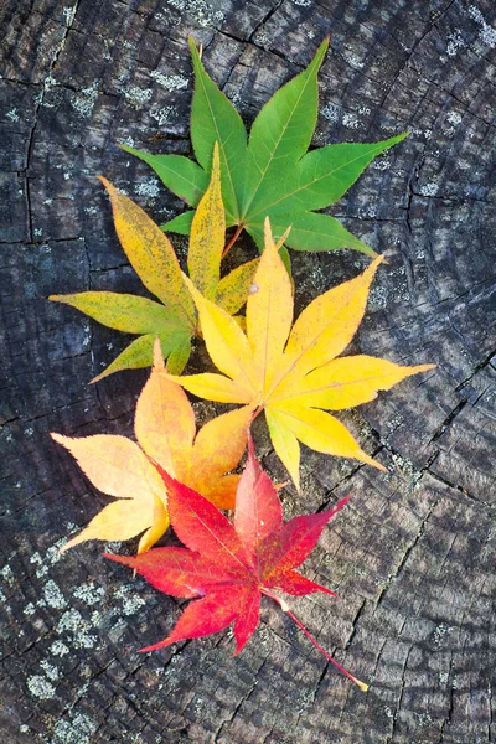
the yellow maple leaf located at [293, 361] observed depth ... 29 cm
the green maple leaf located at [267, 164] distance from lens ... 30 cm
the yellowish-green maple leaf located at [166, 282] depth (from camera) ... 30 cm
